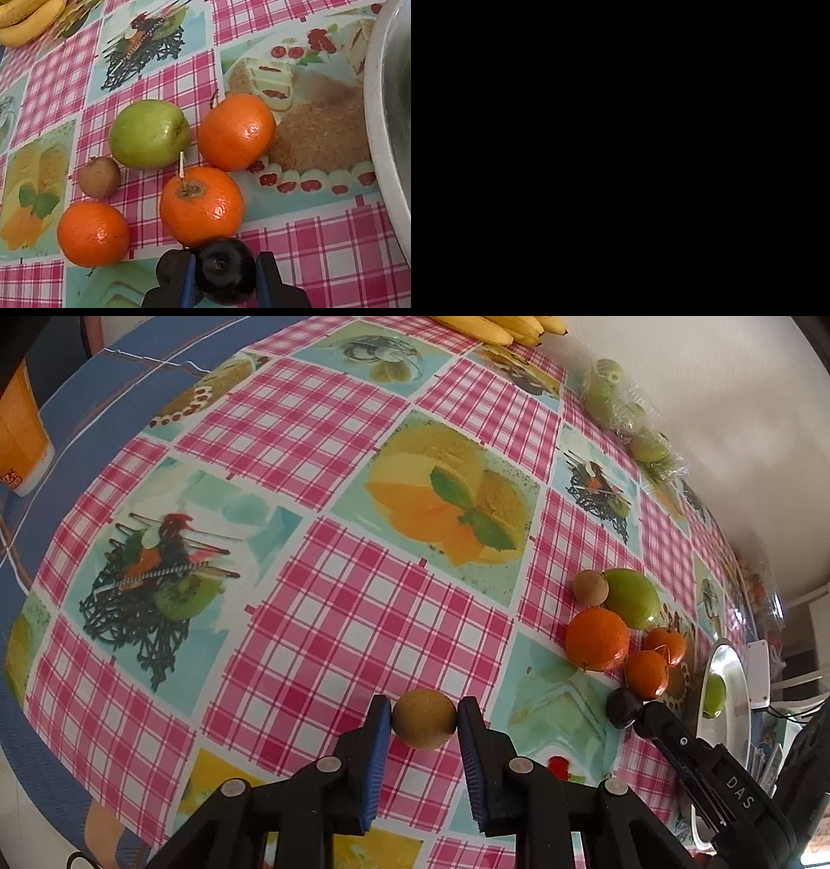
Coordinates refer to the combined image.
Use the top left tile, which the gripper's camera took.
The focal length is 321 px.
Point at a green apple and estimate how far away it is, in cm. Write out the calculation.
Location: (149, 133)
Opposite edges: (149, 99), (149, 171)
Span in pixels = 171 - 99 = 72 px
Real span: about 3.7 cm
Distance from the camera = focal length * real span / span in pixels = 321 * 3.7 / 72 = 16.5 cm
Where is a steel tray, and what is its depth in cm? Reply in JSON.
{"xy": [395, 155], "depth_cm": 10.0}
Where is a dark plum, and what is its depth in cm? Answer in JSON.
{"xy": [225, 273], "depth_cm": 11.6}
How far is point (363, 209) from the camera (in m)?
0.127
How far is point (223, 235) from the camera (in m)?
0.131
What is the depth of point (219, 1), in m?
0.220
